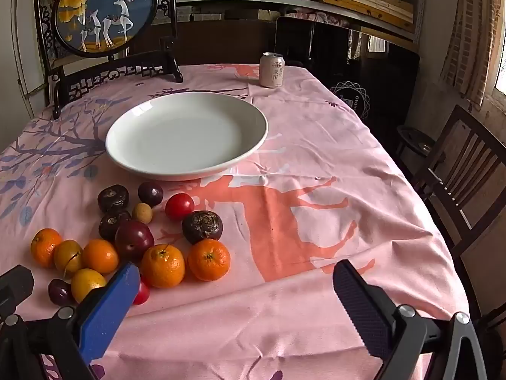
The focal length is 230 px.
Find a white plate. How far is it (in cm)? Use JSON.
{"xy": [180, 136], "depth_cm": 36.3}
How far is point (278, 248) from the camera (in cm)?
23.1
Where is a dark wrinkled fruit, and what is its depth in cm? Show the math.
Position in the image: (201, 225)
Edges: (182, 230), (222, 222)
Size in pixels = √((222 - 182)² + (230 - 222)²) = 41 px
Real size ≈ 4.1 cm
Depth = focal length × real size / size in pixels = 230 × 4.1 / 41 = 23.0 cm
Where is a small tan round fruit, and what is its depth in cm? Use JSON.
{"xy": [142, 213], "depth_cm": 23.6}
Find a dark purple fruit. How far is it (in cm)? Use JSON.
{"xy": [149, 190], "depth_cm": 25.0}
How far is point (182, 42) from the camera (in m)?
1.064
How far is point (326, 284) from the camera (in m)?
0.192
